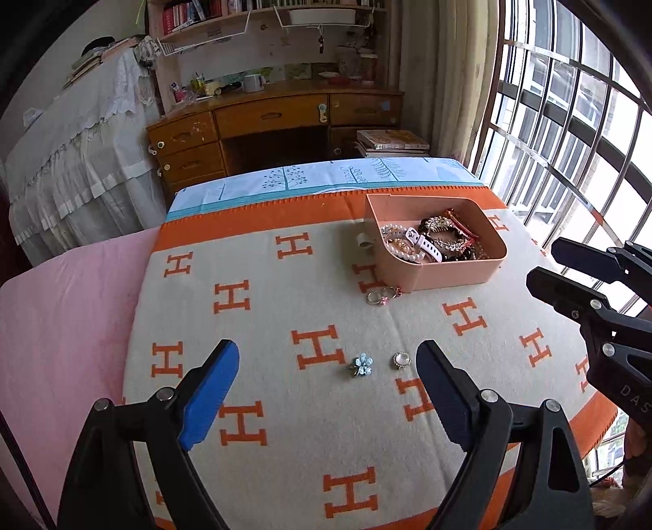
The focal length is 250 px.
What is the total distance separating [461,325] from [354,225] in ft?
0.655

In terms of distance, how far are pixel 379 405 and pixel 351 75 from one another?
4.890 feet

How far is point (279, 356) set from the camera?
0.783 feet

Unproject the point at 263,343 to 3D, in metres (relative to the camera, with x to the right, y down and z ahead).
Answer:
(-0.063, 0.069, 0.248)

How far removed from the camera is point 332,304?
276mm

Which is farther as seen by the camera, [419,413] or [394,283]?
[394,283]

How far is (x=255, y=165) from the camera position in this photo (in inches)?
52.23

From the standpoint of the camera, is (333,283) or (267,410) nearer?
(267,410)

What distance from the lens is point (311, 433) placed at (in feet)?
0.626

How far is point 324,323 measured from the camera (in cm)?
26.2

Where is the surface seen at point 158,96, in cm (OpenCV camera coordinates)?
(-88.5, -96.0, 85.1)

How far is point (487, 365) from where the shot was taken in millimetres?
217

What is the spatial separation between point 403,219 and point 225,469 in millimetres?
385

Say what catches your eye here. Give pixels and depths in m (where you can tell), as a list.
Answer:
- pink sheet [61,305]
- pink box [456,271]: 0.258 m
- wooden desk [277,118]: 0.907 m
- white watch [426,244]: 0.257 m

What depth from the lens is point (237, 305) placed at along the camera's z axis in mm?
277

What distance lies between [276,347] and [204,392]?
6.72 inches

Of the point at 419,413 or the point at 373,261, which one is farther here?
the point at 373,261

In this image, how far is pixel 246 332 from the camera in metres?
0.256
